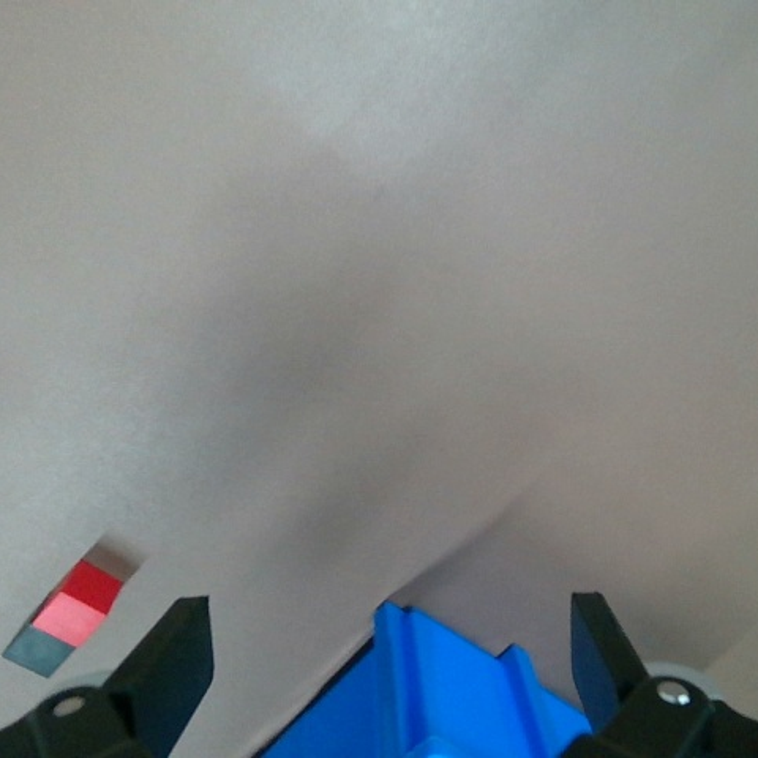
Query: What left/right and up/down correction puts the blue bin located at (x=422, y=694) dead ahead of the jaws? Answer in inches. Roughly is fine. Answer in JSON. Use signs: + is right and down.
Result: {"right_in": 0, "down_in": 7}
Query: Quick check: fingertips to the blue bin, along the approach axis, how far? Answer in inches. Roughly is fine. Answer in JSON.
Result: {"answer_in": 8}
